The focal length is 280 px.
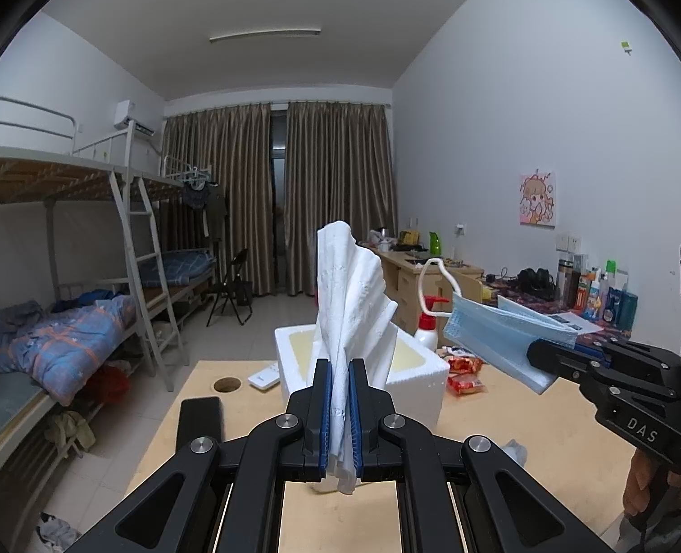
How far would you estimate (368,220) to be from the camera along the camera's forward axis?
3.689m

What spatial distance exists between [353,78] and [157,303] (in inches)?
141.63

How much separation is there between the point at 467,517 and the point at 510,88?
6.698ft

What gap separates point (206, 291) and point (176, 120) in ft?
8.481

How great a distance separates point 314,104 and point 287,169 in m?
1.036

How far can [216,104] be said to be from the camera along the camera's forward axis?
10.217 feet

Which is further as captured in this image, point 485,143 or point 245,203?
point 245,203

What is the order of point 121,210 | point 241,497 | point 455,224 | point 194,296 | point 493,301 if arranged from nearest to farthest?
point 241,497 → point 493,301 → point 121,210 → point 455,224 → point 194,296

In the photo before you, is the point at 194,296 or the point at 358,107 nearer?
the point at 194,296

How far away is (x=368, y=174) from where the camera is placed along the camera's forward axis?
3.575 m

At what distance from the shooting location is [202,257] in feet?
10.309

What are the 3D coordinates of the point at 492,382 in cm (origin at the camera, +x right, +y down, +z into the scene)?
(31.9, 21.6, 48.5)

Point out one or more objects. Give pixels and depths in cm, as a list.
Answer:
- desk [539,414]: 35.9 cm

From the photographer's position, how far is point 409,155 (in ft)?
10.101

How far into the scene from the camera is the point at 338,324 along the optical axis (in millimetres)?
130

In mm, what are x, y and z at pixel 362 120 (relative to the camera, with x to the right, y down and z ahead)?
(310, -2179, 3422)

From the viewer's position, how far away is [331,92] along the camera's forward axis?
3320 millimetres

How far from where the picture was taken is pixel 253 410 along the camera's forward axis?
41.9cm
